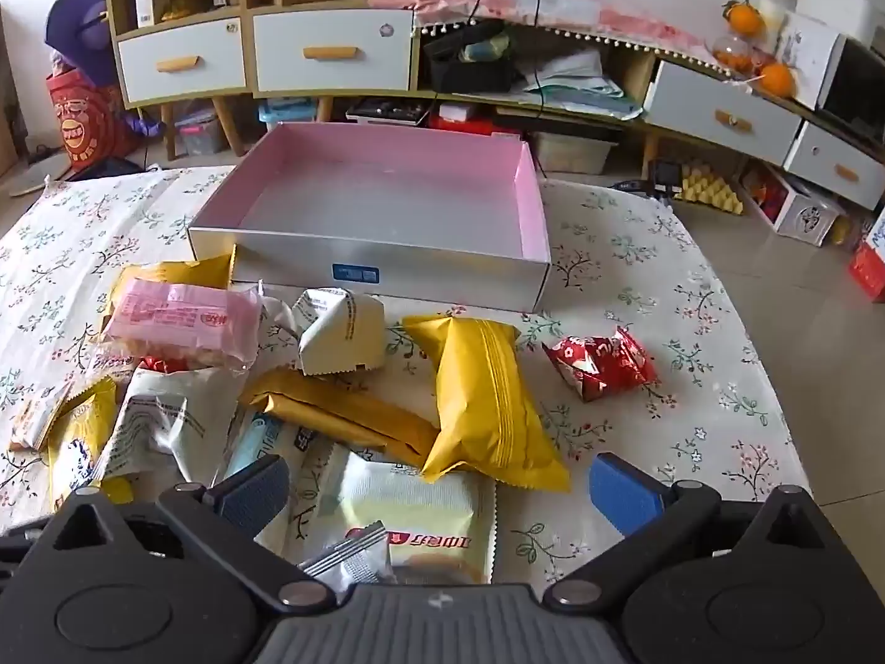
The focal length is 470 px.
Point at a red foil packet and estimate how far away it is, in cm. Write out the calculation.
Location: (602, 363)
Edges: (592, 336), (610, 395)
Size in the image = sqrt((610 - 592)**2 + (395 - 336)**2) = 62 px
Physical size ~ 3.6 cm
Depth = focal length * physical size / size in the image = 470 * 3.6 / 62 = 27.3 cm
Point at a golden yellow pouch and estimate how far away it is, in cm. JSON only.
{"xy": [487, 400], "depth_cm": 21.3}
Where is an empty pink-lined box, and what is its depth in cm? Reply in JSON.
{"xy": [381, 201], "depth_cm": 39.2}
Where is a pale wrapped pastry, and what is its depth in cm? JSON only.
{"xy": [412, 506], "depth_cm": 20.4}
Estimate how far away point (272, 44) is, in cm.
82.0
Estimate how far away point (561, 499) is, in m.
0.23
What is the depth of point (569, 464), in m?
0.24
